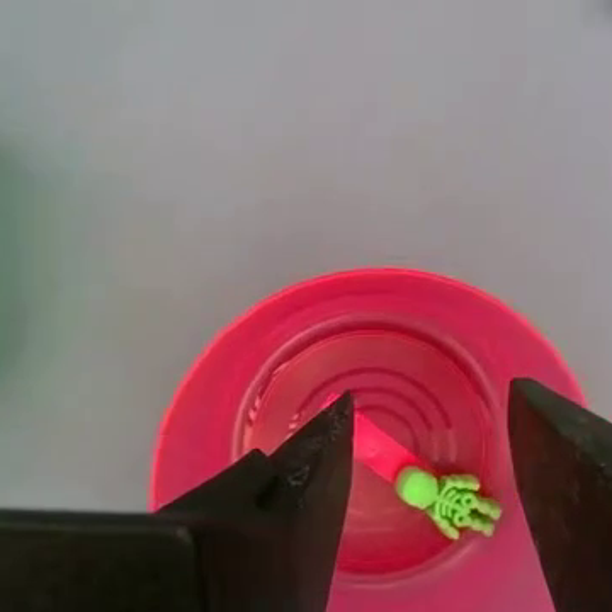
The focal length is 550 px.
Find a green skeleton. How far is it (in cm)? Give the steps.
Pixel: (444, 495)
Edge pixels: (412, 466), (492, 533)
Size in the image = sqrt((492 - 412)**2 + (533 - 466)**2) = 104 px
Real size ~ 3.4 cm
Depth = focal length * real size / size in the image = 550 * 3.4 / 104 = 18.0 cm
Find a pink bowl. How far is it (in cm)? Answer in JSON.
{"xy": [403, 337], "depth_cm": 18.0}
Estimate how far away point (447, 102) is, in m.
0.186
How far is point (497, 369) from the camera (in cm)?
17.2
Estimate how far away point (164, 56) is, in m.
0.179
